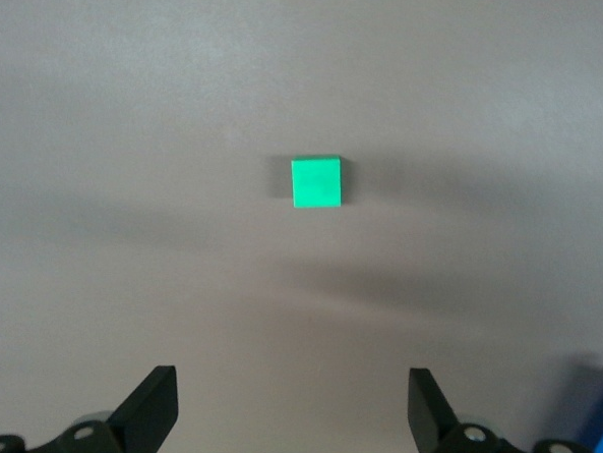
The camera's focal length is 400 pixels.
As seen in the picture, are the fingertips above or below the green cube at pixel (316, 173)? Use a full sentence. In the picture, the fingertips are below the green cube at pixel (316, 173).
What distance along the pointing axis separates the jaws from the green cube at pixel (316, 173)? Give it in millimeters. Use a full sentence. Only counting the approach direction, the green cube at pixel (316, 173) is forward of the fingertip plane by 127mm.
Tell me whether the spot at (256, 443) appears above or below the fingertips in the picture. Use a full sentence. In the picture, the spot at (256, 443) is below the fingertips.
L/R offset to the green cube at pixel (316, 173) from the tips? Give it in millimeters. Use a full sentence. The left-right offset of the green cube at pixel (316, 173) with respect to the end effector is 9mm right.
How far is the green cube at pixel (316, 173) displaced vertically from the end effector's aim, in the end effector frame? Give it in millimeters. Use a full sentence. In the gripper's frame, the green cube at pixel (316, 173) sits relative to its pointing line, up or down, at 101mm up.
